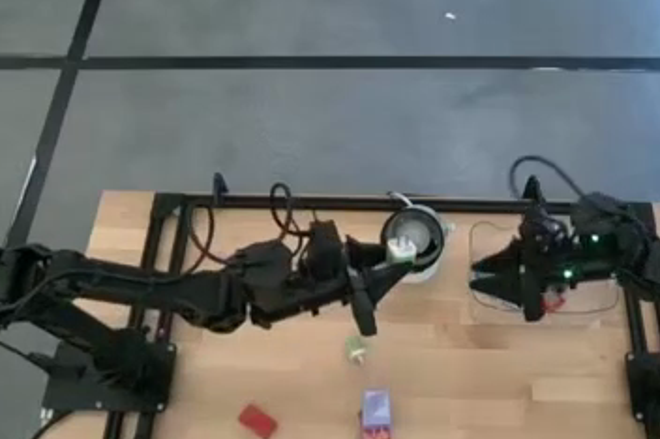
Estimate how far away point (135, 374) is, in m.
0.92
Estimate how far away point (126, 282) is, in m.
0.70
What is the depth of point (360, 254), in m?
0.80
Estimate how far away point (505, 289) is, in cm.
83.2
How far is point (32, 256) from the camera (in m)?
0.72
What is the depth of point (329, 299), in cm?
77.1
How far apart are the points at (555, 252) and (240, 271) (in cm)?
41.3
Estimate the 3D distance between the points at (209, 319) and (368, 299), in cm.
20.6
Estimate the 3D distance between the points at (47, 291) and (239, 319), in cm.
21.3
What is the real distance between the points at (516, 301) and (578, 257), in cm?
10.1
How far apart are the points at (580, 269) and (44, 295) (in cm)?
66.3
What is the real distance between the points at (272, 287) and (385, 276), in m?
0.15
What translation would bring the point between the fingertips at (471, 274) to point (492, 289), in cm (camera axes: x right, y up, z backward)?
2.4, -2.3, 3.6
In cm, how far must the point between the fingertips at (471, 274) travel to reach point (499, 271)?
5.0
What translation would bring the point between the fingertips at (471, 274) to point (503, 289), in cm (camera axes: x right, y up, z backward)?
3.9, -2.3, 4.1
